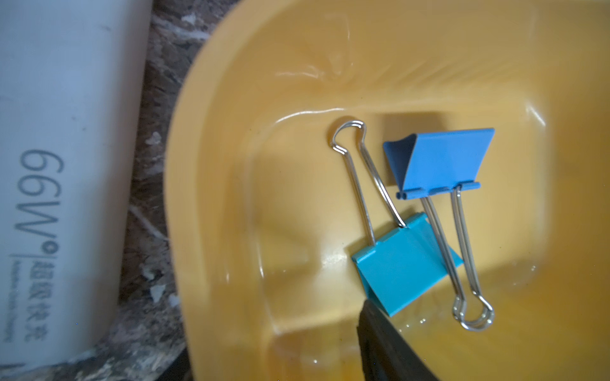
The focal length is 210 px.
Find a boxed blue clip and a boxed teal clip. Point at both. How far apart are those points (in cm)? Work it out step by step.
Boxed blue clip: at (442, 158), depth ≈ 11.1 cm
Boxed teal clip: at (402, 264), depth ≈ 12.0 cm
Gap in the image plane ≈ 5.7 cm
Depth gap = 12.0 − 11.1 = 0.9 cm
Distance = √(gap in the image plane² + depth gap²) = √(5.7² + 0.9²) = 5.8 cm
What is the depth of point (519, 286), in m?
0.159
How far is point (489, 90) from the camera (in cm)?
13.2
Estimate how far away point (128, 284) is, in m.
0.099
